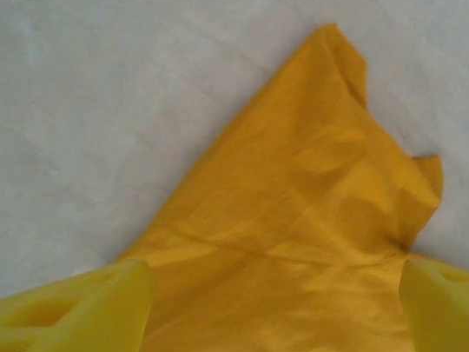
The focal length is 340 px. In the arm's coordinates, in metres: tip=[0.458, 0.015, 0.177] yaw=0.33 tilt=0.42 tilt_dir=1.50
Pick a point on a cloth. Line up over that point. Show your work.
Cloth: pixel (274, 251)
Spot straight below the gripper: (237, 185)
Gap right in the image ~ 0.026 m
Gap up in the image ~ -0.049 m
Image right, in the arm's axes = (cos(yaw), sin(yaw)) = (cos(0.33), sin(0.33)) = (0.946, 0.324)
Image up, in the arm's axes = (-sin(yaw), cos(yaw)) = (-0.324, 0.946)
Move = gap right * image right + gap up * image up = 0.026 * (0.946, 0.324) + (-0.049) * (-0.324, 0.946) = (0.040, -0.038) m
Goal = tip + move = (0.458, 0.015) + (0.040, -0.038) = (0.498, -0.023) m
Length of the move = sqrt(0.040**2 + (-0.038)**2) = 0.055 m
Already lined up (within 0.02 m)? 0.055 >= 0.02, so no
